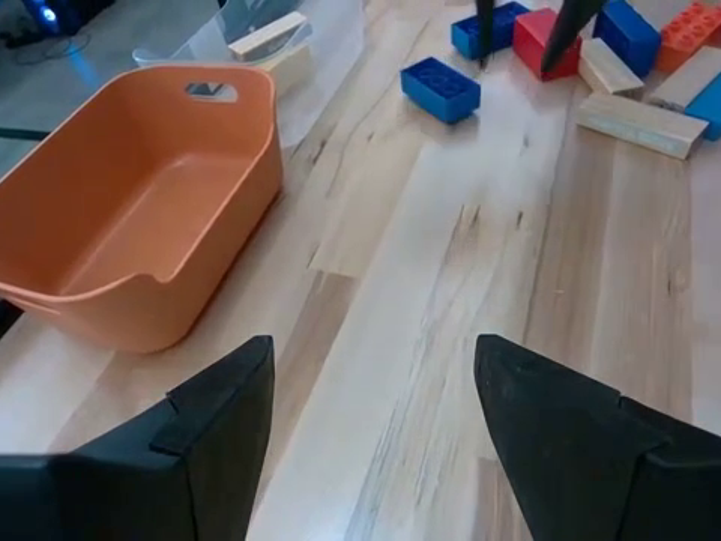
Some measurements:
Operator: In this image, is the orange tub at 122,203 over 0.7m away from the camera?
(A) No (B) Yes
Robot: A
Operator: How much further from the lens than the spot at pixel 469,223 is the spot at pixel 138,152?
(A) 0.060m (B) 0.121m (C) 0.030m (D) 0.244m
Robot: A
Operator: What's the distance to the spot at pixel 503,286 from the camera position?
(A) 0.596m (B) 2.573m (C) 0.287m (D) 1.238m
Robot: C
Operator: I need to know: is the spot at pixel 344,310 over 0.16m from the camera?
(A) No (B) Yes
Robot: B
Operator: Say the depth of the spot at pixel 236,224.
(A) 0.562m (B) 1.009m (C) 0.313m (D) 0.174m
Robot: C
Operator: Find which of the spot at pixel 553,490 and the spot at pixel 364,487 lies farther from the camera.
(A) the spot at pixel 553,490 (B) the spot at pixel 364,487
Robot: B
